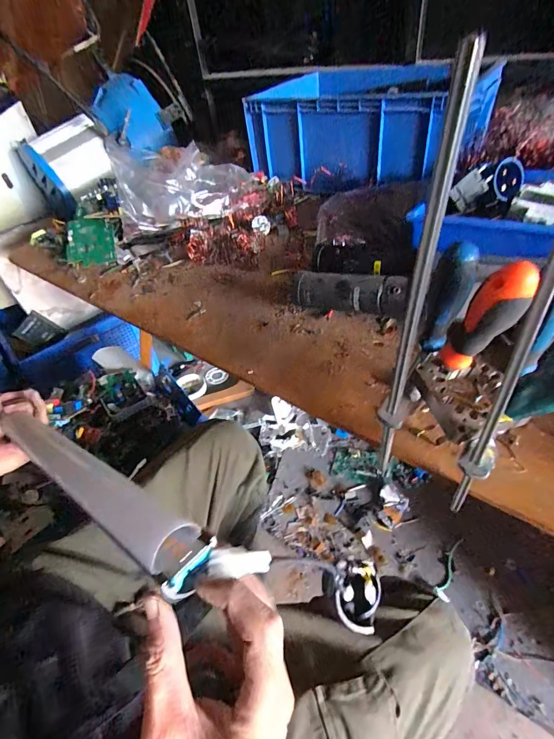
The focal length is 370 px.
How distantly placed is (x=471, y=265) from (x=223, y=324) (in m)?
0.368

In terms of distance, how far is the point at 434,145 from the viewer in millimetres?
694

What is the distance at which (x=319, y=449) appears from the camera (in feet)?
4.010

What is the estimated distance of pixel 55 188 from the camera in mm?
1214

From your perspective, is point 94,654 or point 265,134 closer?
point 94,654

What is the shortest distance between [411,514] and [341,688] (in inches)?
29.10

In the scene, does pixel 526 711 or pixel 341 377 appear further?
pixel 526 711

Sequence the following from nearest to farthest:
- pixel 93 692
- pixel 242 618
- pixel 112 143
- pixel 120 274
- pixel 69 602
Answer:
pixel 242 618 < pixel 93 692 < pixel 69 602 < pixel 120 274 < pixel 112 143

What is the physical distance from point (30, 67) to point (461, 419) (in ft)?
5.719

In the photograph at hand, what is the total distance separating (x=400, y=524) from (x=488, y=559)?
220mm

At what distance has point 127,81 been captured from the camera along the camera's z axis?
1.216 metres

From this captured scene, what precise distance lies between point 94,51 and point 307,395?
5.515ft

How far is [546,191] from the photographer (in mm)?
496

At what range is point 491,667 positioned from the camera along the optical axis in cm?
80.5

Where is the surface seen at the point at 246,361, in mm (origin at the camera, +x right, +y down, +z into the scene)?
(-42, -11, 510)

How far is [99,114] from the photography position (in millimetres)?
1227

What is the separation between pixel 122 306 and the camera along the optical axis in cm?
64.4

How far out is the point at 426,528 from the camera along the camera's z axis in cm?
101.7

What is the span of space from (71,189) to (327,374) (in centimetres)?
119.1

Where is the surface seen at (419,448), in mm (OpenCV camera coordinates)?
(147, 81, 382)

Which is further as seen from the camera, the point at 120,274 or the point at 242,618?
the point at 120,274

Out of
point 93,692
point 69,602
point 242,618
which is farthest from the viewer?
point 69,602

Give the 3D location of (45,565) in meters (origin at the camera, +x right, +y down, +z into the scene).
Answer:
(-0.283, 0.240, 0.455)
